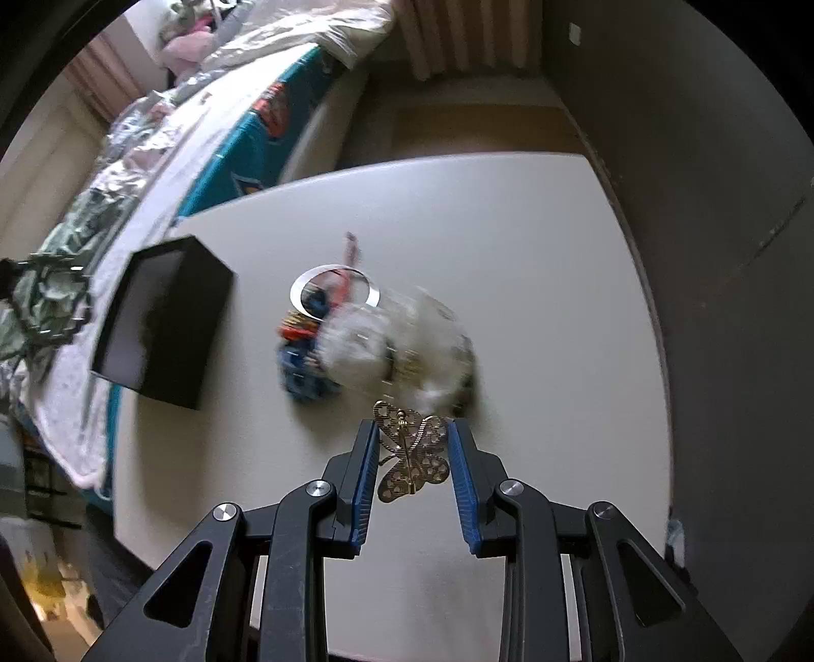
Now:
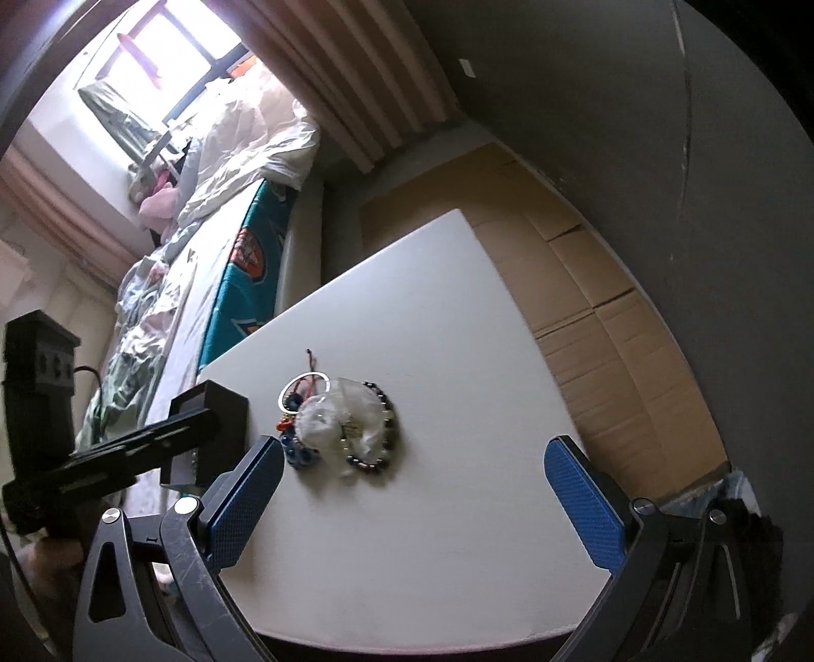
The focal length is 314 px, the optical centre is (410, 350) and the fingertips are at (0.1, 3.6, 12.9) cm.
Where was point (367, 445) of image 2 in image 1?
[428, 403]
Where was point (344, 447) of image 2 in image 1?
[386, 393]
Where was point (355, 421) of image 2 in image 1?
[419, 364]
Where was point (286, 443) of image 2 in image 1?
[294, 363]
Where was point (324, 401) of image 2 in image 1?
[371, 316]
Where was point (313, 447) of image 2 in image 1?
[336, 379]
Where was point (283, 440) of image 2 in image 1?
[289, 356]
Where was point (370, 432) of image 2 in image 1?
[437, 385]
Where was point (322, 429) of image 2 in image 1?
[364, 358]
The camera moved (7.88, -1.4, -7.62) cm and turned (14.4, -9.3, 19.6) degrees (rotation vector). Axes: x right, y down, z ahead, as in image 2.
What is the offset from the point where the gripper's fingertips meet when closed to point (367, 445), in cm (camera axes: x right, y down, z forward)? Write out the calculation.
Same point in image 1: (428, 403)
Lens distortion: small
With the camera's turn undone = (428, 403) rotated by (-14.4, 9.3, -19.6) degrees = (516, 471)
Disparity in x = 516 − 367 = 149 px
Pixels from centre = 516 − 410 = 106 px
Depth = (focal length × move right − pixels from centre × move ahead) / disparity = (314 × 7.88 − 106 × (-7.62)) / 149 = (2474.32 − (-807.72)) / 149 = 3282.04 / 149 = 22.0 cm
Right of the camera ≈ -3.1 cm
Down from the camera ≈ 6.9 cm
From the fingertips = (right, down, depth) − fingertips = (-3.1, 6.9, 22.0) − (0.1, 3.6, 12.9) = (-3.2, 3.3, 9.1) cm
Between the fingers? no
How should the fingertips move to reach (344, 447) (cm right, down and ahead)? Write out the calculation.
Same point in image 1: (386, 393)
Lens distortion: small
With the camera's turn undone = (386, 393) rotated by (-14.4, 9.3, -19.6) degrees = (468, 474)
Disparity in x = 468 − 344 = 124 px
Pixels from centre = 468 − 410 = 58 px
Depth = (focal length × move right − pixels from centre × move ahead) / disparity = (314 × 7.88 − 58 × (-7.62)) / 124 = (2474.32 − (-441.96)) / 124 = 2916.28 / 124 = 23.5 cm
Right of the camera ≈ -5.2 cm
Down from the camera ≈ 7.6 cm
From the fingertips = (right, down, depth) − fingertips = (-5.2, 7.6, 23.5) − (0.1, 3.6, 12.9) = (-5.3, 4.0, 10.6) cm
Between the fingers? no
